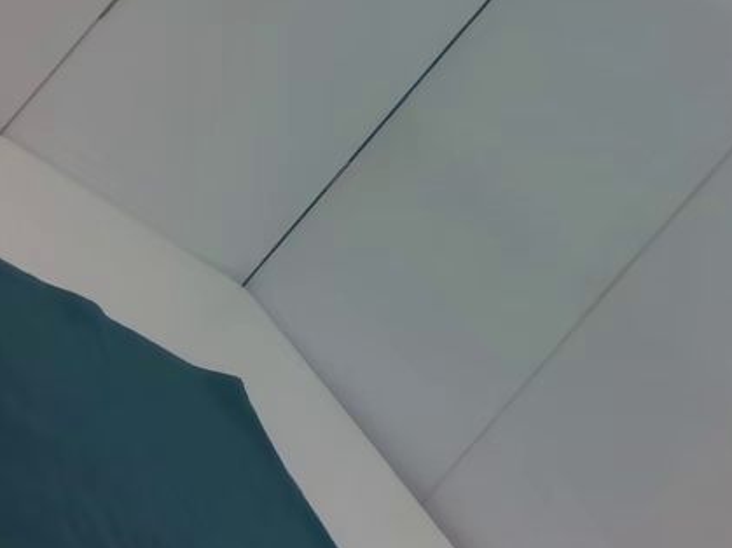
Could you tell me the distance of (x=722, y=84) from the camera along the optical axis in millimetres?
1083

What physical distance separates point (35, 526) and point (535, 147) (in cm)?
80.7

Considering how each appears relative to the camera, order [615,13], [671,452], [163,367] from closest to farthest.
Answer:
[163,367] → [671,452] → [615,13]

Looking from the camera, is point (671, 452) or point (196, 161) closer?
point (671, 452)

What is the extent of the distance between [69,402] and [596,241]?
631 mm

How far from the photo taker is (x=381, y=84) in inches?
49.96

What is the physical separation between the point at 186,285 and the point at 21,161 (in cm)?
20.5

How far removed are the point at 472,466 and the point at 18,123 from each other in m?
0.567

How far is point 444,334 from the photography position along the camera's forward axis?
116.3cm

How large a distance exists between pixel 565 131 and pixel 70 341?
64.5 centimetres

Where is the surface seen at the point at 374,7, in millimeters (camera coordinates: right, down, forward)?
(10, -304, 1200)

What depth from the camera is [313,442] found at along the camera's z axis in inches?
38.45

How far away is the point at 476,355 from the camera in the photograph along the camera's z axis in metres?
1.133

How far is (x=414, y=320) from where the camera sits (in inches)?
46.88

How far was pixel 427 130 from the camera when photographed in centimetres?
126.7

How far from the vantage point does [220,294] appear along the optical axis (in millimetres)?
1191

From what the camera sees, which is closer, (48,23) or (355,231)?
(48,23)

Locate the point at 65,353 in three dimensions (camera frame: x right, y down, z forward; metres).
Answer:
(-0.193, 0.051, 0.693)

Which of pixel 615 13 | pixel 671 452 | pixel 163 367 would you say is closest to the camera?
pixel 163 367

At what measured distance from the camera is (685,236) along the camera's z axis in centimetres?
105.1

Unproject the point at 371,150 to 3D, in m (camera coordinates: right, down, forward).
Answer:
(0.006, -0.152, 1.303)

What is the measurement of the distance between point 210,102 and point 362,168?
0.748 ft

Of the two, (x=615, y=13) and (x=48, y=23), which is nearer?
(x=48, y=23)
